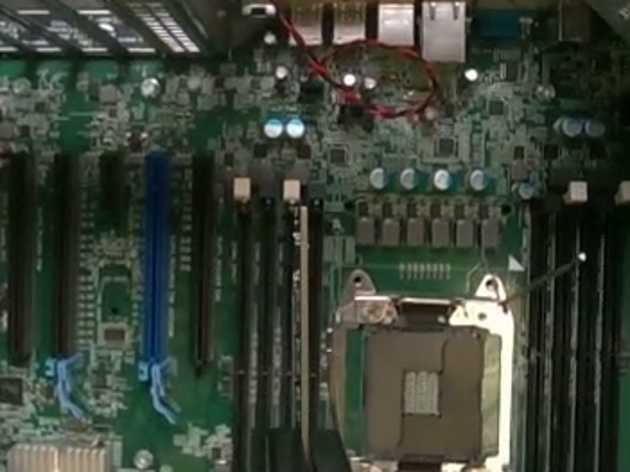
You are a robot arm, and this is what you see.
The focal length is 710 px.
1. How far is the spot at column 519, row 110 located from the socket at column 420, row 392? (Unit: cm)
12.8
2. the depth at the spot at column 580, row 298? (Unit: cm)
31.1
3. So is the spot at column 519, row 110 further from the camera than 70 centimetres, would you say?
no
